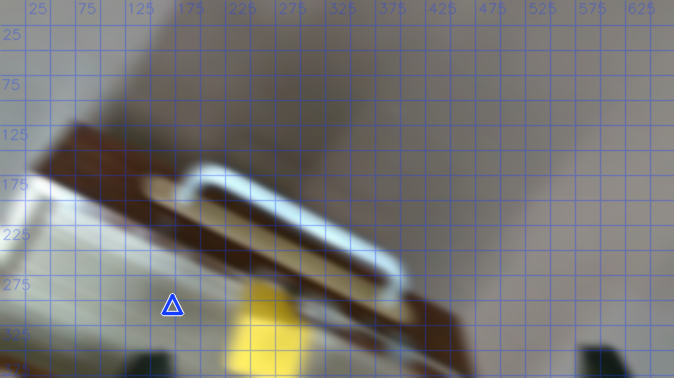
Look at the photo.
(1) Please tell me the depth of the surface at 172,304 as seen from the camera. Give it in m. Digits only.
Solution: 0.510
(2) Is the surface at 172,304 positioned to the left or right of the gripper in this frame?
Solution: left
